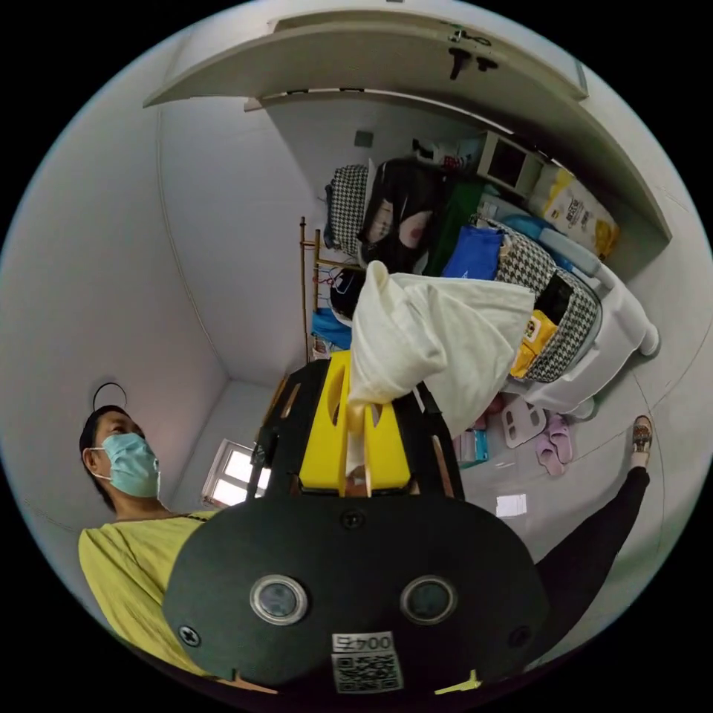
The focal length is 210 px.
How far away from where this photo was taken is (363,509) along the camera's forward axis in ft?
0.157

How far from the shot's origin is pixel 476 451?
2698 mm

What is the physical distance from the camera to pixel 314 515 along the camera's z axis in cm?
4.6
